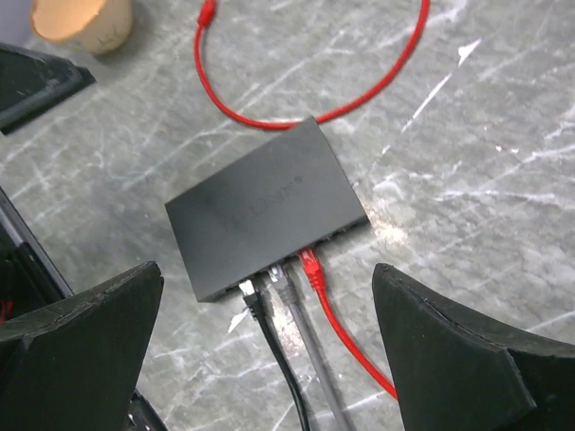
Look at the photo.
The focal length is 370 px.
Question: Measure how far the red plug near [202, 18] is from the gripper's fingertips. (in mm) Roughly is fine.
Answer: 360 mm.

